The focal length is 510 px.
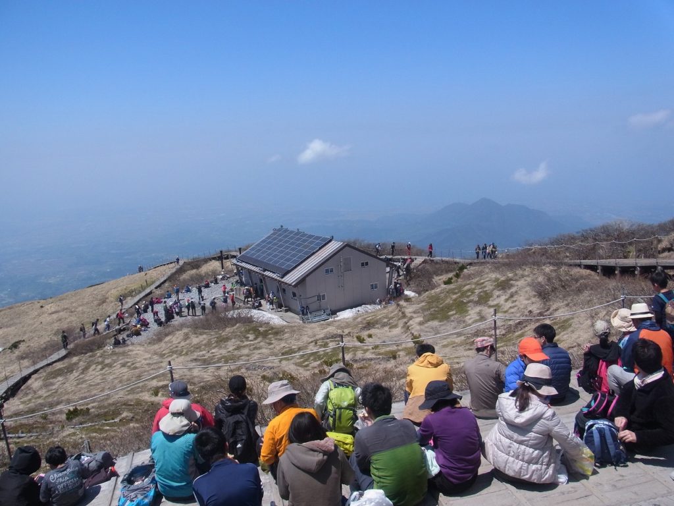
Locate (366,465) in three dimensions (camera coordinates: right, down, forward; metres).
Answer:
(0.32, 2.30, 5.55)

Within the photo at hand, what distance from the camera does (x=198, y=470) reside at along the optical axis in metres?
6.38

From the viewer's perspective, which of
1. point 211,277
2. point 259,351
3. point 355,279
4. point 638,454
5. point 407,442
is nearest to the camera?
point 407,442

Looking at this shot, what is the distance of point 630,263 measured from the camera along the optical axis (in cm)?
2253

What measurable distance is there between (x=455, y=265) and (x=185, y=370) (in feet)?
71.7

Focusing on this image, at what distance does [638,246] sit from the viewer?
1033 inches

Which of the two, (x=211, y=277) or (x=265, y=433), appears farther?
(x=211, y=277)

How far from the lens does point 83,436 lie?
45.2 ft

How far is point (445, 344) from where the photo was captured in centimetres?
1864

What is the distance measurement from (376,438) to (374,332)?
1821cm

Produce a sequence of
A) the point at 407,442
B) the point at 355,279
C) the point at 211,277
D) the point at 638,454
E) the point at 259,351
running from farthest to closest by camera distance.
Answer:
1. the point at 211,277
2. the point at 355,279
3. the point at 259,351
4. the point at 638,454
5. the point at 407,442

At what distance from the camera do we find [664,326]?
7.91m

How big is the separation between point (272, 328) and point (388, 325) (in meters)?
6.53

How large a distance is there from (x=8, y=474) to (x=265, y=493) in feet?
10.3

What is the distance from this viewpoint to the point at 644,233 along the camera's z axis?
28.1 metres

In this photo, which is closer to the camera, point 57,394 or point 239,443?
point 239,443

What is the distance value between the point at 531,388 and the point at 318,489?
2.57 m

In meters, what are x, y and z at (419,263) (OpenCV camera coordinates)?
(6.42, 0.79, 39.78)

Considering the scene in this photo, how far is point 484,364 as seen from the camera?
7805 millimetres

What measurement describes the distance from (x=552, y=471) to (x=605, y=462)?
995 millimetres

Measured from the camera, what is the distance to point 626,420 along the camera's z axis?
20.1 ft

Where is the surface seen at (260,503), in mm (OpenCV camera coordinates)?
(-791, 2599, 5324)

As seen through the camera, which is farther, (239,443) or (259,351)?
(259,351)
